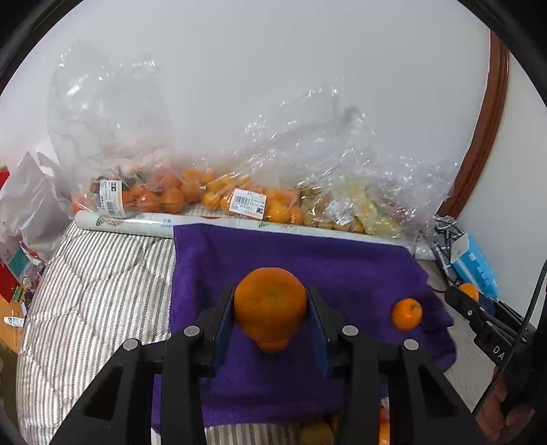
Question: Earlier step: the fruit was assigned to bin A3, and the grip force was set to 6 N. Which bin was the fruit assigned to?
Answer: The fruit was assigned to bin A3.

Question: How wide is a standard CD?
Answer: About 12 cm across

Question: Estimate the distance that separates the purple towel @ (x=325, y=260) and the striped cover @ (x=103, y=291). (Unit: centimeters)
Answer: 29.8 centimetres.

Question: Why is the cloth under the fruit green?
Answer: It's purple, not green.

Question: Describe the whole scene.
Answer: A dark gripper is at an orange fruit above a purple cloth, with more orange fruit nearby. Behind the cloth are clear plastic bags of orange fruit with white labels. A pale ribbed cover lies underneath, and a plain pale panel stands at the back.

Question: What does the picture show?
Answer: A robot gripper at an orange fruit over a purple cloth, with bagged fruit behind it.

